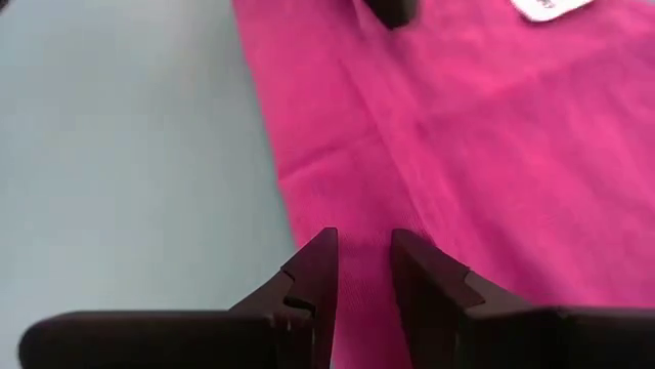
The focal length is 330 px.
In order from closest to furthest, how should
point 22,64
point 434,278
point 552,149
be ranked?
point 434,278
point 552,149
point 22,64

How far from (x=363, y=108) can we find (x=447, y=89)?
0.122ft

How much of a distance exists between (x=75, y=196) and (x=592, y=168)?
0.766ft

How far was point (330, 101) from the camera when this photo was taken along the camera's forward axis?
156 millimetres

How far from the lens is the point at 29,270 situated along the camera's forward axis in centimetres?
15.4

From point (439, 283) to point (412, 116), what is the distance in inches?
3.61

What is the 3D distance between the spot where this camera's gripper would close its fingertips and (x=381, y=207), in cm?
2.5

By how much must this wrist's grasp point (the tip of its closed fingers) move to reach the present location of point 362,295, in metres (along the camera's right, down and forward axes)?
(0.001, 0.019, 0.006)

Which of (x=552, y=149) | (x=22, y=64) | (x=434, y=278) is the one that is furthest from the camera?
(x=22, y=64)

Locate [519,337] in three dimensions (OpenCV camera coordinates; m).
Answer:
(0.025, 0.020, 0.043)

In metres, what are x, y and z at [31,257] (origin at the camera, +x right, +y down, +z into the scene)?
(-0.144, 0.034, 0.157)

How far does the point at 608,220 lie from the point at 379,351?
8.9cm

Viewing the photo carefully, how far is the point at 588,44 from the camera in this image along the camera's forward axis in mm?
135

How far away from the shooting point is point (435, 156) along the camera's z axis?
0.438 ft

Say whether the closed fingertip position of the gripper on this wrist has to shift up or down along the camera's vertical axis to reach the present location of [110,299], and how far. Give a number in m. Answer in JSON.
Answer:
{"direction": "down", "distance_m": 0.031}

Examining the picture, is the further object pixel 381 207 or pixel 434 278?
pixel 381 207

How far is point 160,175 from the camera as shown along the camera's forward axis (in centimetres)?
17.0

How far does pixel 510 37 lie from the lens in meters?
0.143

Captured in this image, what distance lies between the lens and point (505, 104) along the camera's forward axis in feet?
0.444

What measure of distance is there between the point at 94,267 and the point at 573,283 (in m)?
0.193

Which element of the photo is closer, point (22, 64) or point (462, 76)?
point (462, 76)

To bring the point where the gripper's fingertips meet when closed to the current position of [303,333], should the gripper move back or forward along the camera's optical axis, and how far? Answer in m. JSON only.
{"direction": "back", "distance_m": 0.059}

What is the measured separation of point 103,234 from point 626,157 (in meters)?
0.222

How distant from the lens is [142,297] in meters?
0.141

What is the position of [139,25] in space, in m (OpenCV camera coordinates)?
(-0.133, -0.112, 0.228)

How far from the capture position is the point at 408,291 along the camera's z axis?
84mm

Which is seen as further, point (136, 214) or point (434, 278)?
point (136, 214)
